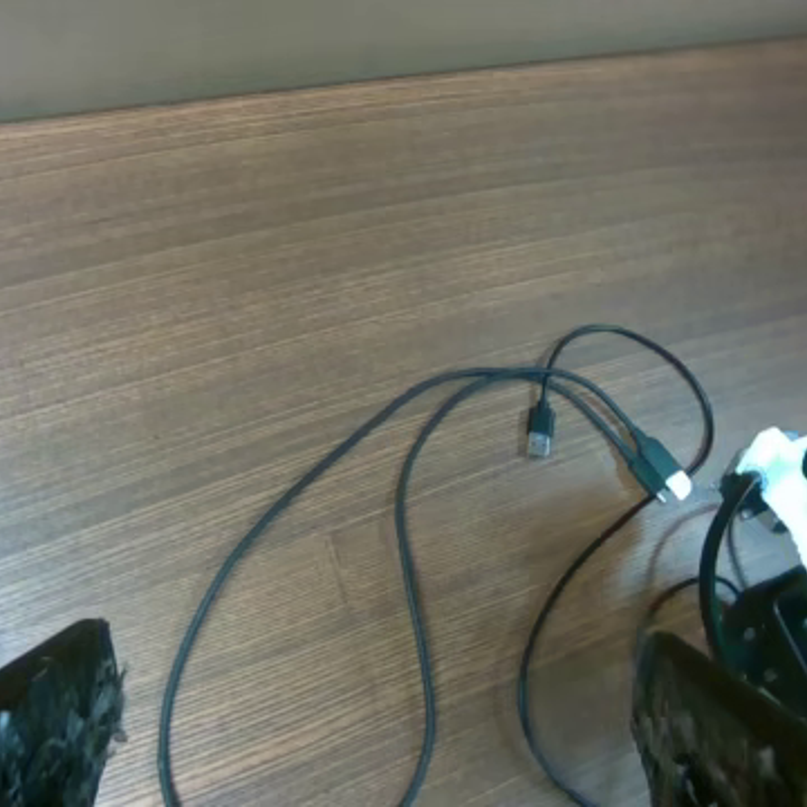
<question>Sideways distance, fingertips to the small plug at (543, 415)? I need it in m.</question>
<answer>Right: 0.094 m.</answer>
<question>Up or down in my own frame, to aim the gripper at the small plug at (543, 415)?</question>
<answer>Down.</answer>
